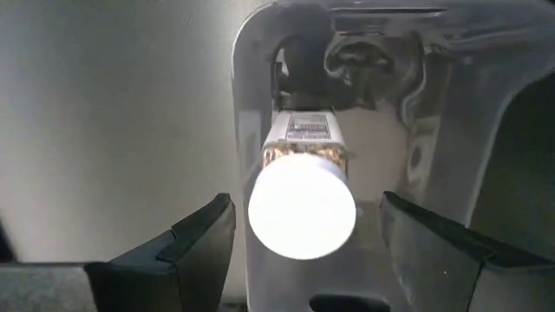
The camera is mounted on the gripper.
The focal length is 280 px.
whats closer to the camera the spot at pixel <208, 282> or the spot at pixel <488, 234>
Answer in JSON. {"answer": "spot at pixel <208, 282>"}
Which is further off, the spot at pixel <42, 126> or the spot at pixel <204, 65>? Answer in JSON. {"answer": "spot at pixel <42, 126>"}
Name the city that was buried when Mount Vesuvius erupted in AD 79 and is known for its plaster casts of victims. The city was Pompeii.
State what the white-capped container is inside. A grey plastic bin
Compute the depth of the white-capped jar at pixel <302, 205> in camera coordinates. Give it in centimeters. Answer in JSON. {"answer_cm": 11.7}
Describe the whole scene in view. A small bottle with a bright white round cap and a pale label sits in a glossy grey plastic bin. Two dark gripper fingers reach in from the lower left and lower right, on either side of the cap. A plain grey surface fills the left side of the photo.
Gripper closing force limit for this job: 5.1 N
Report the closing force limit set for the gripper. 5.1 N
